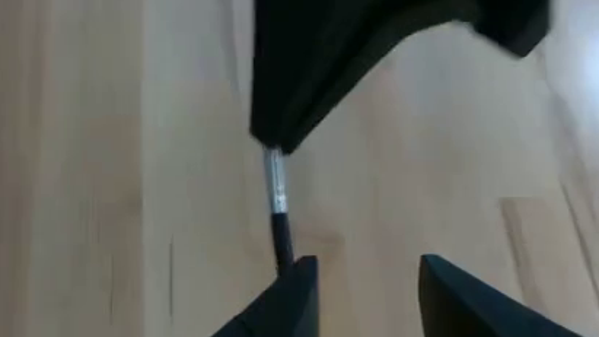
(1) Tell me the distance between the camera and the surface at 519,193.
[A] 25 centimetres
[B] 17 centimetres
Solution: A
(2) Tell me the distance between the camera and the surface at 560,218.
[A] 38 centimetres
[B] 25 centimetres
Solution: B
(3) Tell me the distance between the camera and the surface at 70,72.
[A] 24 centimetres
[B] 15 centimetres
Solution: A
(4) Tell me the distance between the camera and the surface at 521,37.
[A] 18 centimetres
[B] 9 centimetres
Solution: A
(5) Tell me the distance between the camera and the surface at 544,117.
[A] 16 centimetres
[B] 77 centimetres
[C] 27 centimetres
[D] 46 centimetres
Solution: C
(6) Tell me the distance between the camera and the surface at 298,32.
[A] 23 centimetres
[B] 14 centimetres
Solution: B
